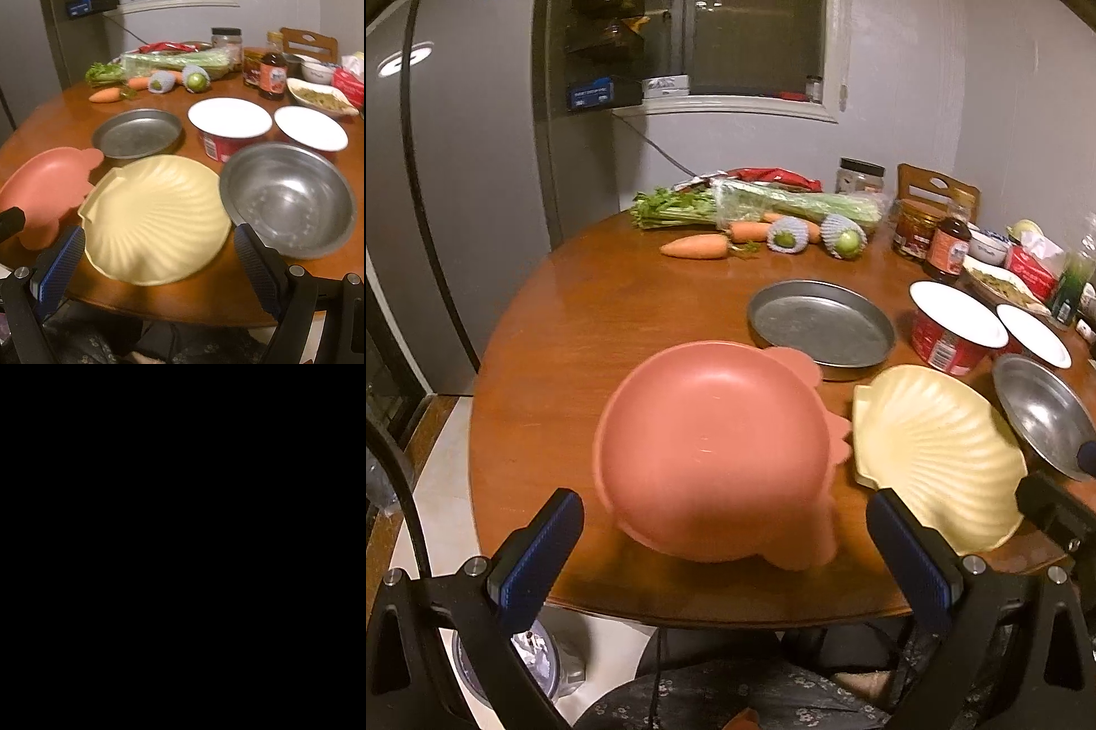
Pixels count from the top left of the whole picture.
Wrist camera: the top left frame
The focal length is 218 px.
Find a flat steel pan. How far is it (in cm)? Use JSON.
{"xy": [137, 135], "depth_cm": 35.0}
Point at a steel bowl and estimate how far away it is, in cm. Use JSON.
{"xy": [289, 198], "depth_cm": 21.6}
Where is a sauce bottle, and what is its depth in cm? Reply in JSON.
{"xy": [273, 75], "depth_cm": 38.0}
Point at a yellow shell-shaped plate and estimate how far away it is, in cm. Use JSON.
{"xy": [158, 216], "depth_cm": 21.7}
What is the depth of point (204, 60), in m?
0.480
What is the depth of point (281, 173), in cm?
22.8
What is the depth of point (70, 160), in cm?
28.7
